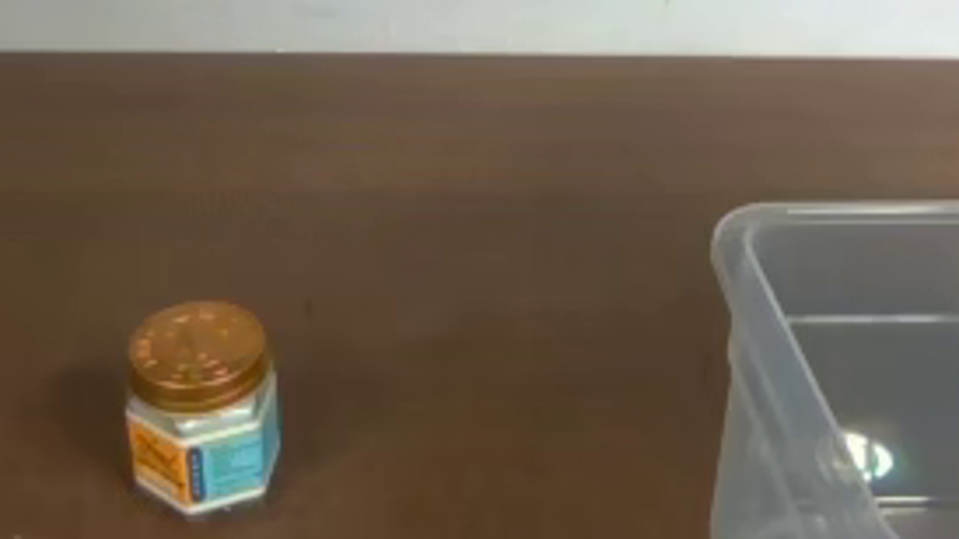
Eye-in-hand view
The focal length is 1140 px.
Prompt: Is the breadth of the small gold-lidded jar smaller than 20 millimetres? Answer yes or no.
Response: No

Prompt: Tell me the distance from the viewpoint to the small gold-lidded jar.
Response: Approx. 318 millimetres

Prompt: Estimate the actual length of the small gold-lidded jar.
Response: Approx. 61 millimetres

